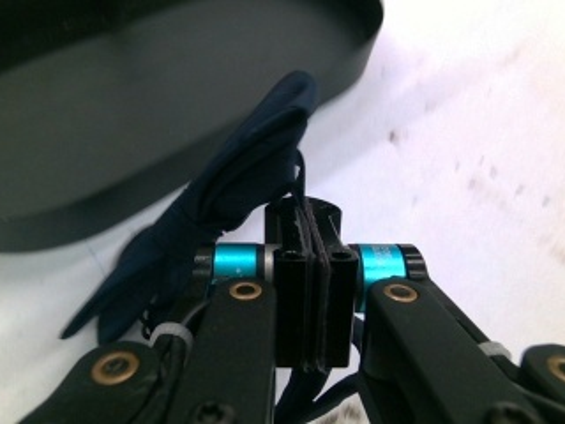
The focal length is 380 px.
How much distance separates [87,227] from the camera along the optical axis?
0.164 metres

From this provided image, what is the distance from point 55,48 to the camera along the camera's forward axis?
0.231 meters

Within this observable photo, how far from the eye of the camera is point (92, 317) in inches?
5.85

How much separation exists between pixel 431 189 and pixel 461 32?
6.20 inches

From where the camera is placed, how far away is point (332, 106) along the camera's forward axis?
0.771 feet

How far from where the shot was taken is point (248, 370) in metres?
0.053

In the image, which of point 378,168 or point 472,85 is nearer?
point 378,168

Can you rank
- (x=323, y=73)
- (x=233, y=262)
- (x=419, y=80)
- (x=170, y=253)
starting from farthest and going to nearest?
(x=419, y=80)
(x=323, y=73)
(x=170, y=253)
(x=233, y=262)

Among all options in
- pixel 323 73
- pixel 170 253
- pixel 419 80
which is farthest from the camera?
pixel 419 80

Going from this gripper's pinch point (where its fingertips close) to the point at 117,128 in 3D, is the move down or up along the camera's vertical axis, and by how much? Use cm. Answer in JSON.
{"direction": "up", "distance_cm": 5.3}

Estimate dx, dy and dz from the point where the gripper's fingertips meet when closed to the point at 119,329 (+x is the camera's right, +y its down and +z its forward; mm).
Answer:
(-67, 39, 32)

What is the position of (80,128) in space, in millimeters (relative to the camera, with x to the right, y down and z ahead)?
(-110, -46, 202)

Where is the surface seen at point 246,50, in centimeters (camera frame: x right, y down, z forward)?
(-2.4, -10.7, 25.2)

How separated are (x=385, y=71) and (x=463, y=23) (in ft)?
0.315

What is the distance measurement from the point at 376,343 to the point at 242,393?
0.101 feet

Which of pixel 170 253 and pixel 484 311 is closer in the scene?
pixel 170 253

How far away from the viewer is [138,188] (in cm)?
16.6

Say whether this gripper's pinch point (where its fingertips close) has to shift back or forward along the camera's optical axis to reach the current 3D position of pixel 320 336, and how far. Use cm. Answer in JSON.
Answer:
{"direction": "back", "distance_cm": 3.1}

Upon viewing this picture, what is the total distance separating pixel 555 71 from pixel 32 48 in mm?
351

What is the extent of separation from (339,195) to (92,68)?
0.168m

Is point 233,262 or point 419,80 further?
point 419,80

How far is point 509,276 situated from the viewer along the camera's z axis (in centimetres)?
18.8

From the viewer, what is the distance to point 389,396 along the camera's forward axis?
0.069 metres

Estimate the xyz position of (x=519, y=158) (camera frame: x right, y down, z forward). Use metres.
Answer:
(0.139, -0.032, 0.231)

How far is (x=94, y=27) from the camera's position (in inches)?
9.67

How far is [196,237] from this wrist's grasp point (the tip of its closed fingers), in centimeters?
2.9

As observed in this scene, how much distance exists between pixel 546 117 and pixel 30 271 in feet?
1.004
